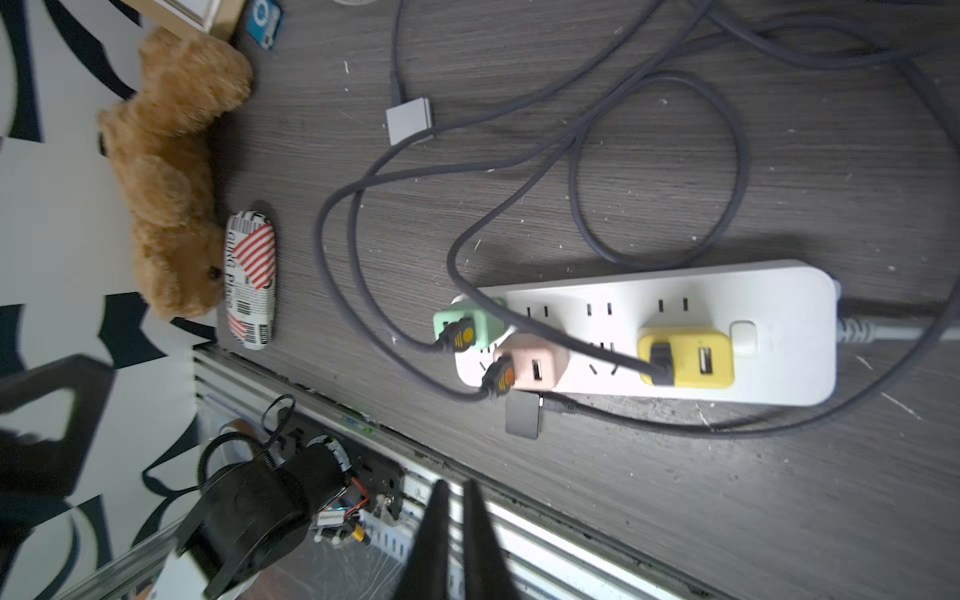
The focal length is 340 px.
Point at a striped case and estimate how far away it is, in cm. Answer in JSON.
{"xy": [251, 277], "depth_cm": 39.9}
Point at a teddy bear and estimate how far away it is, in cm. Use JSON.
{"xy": [170, 170], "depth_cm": 34.5}
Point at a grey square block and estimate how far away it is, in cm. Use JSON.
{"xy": [409, 120], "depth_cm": 28.1}
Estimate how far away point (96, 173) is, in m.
0.40
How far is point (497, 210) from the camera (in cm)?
26.6
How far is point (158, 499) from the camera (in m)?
0.54
